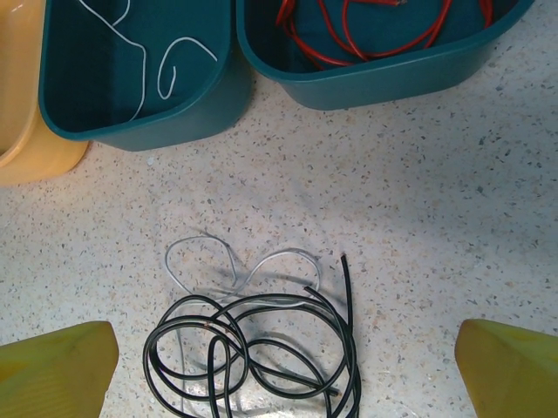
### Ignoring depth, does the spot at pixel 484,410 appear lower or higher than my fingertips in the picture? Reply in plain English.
The spot at pixel 484,410 is lower in the picture.

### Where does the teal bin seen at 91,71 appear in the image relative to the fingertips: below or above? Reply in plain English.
In the image, the teal bin seen at 91,71 is above the fingertips.

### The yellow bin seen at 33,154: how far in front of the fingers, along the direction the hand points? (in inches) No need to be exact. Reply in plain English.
The yellow bin seen at 33,154 lies ahead of the gripper tips, along the gripper axis, by 8 inches.

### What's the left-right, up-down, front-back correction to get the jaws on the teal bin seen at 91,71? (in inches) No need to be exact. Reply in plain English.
Reaching the teal bin seen at 91,71 means the fingers travel 7 inches left, 2 inches up and 10 inches forward.

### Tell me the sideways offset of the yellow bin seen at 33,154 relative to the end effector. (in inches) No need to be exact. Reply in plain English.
The arm's lateral step to align the jaws with the yellow bin seen at 33,154 is 8 inches left.

